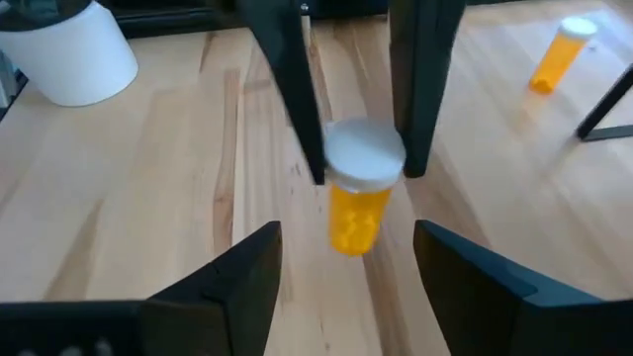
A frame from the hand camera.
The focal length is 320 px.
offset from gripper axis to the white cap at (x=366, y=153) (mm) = 3 right, then 27 up
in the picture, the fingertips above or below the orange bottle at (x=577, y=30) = below
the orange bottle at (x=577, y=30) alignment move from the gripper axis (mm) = 196 right, then 78 up
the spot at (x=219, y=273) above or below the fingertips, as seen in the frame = below
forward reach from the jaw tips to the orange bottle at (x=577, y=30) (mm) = 190
